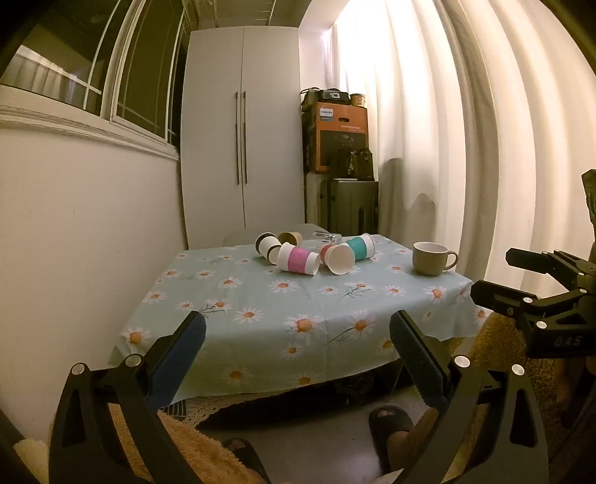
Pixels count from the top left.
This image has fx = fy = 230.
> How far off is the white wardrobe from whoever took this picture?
64.9 in
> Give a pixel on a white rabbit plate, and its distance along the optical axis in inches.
white rabbit plate not found
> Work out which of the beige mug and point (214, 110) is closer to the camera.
the beige mug
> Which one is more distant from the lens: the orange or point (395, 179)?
can't see any orange
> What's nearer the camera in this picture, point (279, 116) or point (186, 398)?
point (186, 398)
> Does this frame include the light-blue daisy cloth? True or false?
true
